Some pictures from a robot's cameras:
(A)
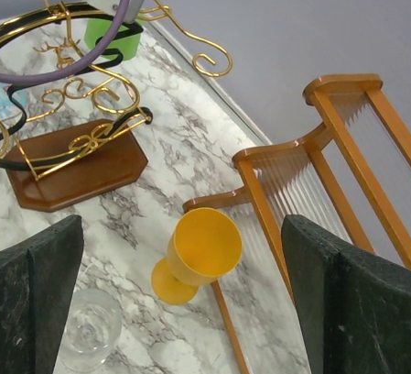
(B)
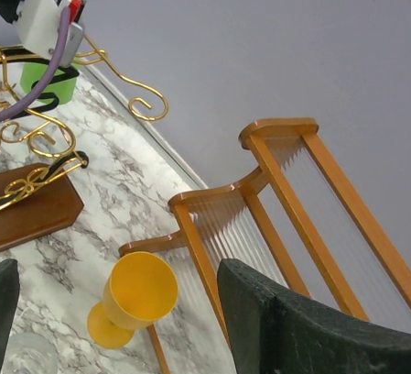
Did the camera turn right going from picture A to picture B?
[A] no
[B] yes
B

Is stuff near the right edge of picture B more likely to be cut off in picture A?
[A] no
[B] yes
B

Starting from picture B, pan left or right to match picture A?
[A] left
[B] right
A

